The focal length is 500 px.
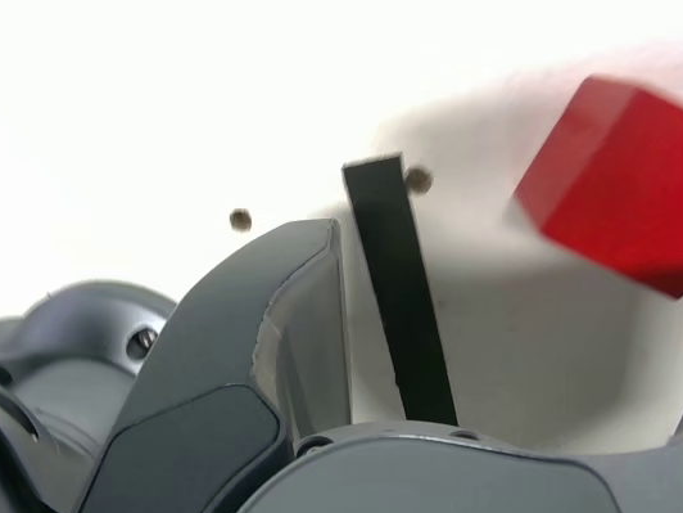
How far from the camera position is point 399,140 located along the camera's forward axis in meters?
0.161

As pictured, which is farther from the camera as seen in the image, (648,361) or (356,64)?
(648,361)

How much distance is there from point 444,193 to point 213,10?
9.2 cm

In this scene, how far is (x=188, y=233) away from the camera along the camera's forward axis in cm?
18.6

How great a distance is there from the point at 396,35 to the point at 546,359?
123 mm

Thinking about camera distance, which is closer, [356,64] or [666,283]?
[666,283]

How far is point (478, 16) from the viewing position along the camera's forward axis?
14.5 cm

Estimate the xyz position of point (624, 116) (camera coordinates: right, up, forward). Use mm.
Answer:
(64, 32, 114)

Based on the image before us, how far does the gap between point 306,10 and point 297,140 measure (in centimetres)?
3.9

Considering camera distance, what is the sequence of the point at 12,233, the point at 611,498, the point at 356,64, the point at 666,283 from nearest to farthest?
the point at 611,498
the point at 666,283
the point at 356,64
the point at 12,233

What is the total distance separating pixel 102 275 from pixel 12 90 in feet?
0.241

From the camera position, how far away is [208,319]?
0.088 meters

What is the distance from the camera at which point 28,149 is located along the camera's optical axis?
184mm

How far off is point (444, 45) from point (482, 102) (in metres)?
0.020

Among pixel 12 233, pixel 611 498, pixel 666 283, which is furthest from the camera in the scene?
pixel 12 233

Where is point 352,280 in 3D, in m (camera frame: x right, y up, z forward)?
(0.004, -0.009, 0.183)

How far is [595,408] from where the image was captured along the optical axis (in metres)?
0.187

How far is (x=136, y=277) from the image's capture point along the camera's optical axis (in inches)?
7.75

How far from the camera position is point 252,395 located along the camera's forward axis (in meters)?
0.072

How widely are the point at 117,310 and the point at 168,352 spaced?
4.73 inches

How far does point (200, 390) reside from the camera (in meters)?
0.074

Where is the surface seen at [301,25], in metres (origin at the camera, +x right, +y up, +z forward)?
(-0.012, 0.070, 0.153)

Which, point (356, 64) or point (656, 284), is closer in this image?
point (656, 284)
